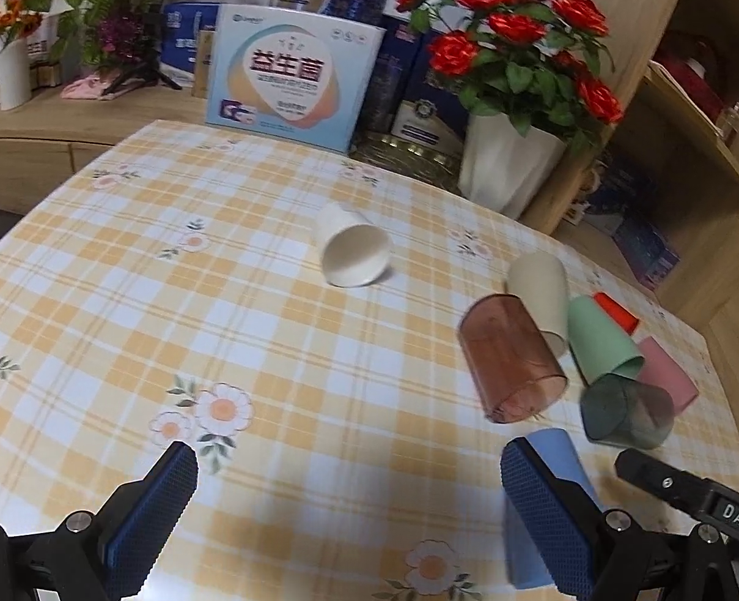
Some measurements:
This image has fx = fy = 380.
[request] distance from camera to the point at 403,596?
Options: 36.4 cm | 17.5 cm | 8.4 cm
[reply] 17.5 cm
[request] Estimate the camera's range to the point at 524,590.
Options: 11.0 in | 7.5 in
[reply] 7.5 in
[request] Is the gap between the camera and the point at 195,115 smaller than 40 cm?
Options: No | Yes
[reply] No
